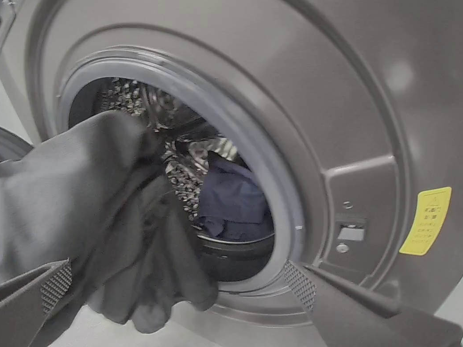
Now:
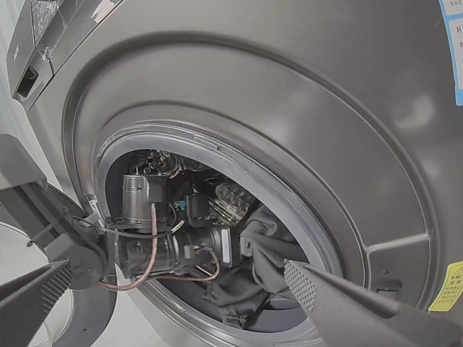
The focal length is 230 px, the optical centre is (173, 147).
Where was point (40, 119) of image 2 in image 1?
[7, 67]
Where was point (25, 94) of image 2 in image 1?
out of view
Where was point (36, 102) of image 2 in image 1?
[2, 50]
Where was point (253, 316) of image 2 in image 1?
[222, 265]
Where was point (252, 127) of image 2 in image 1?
[200, 39]
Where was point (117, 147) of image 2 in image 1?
[76, 80]
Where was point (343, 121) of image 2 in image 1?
[292, 20]
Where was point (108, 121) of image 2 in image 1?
[68, 56]
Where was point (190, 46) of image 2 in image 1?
out of view
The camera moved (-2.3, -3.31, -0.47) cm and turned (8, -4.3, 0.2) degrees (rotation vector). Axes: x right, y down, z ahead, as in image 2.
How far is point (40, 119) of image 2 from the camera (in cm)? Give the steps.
Same point in image 1: (7, 67)
Lens distortion: too large to triangulate
Estimated depth: about 34.1 cm
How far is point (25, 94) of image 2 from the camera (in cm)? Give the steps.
Same point in image 1: out of view, so can't triangulate
Estimated depth: about 34.2 cm
